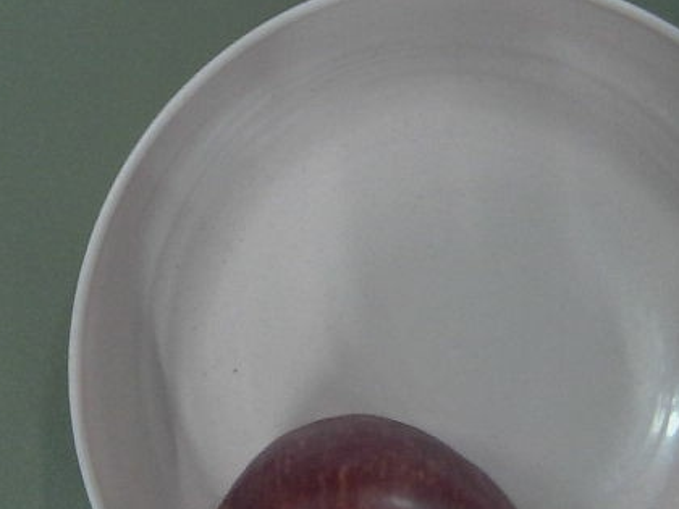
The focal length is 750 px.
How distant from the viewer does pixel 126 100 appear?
0.218 m

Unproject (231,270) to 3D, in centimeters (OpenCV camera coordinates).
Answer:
(-3.0, 0.5, 21.1)

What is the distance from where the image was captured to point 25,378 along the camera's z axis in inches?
8.48

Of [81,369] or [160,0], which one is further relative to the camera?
[160,0]

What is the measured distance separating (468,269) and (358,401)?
0.157 feet

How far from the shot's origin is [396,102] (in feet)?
0.696

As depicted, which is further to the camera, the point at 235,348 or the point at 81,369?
the point at 235,348

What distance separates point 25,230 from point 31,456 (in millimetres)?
65

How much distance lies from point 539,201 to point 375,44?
0.063m

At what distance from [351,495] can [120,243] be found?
9.0 cm

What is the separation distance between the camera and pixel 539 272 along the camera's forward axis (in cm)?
21.2

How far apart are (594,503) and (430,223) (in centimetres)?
8.7

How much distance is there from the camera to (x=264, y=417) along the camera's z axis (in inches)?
8.30

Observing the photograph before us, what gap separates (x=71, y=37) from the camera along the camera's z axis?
21.8 centimetres

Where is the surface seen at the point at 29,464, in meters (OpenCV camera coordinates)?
(-0.088, 0.060, 0.215)

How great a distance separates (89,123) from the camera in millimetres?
217

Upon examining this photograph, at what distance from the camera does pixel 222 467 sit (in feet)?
0.686

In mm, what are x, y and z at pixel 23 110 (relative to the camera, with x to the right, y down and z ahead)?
(-94, -43, 217)

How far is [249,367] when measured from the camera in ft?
0.691

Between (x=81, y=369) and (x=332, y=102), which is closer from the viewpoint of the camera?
(x=81, y=369)

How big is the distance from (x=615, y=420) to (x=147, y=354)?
12.9 cm
